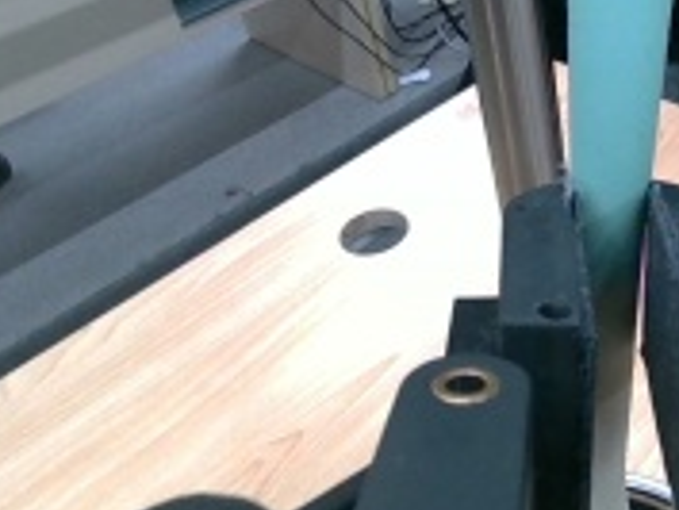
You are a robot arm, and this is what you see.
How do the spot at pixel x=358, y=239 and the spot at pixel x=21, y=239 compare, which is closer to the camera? The spot at pixel x=358, y=239
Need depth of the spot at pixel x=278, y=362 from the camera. 0.532 m
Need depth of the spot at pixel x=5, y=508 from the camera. 0.507 m
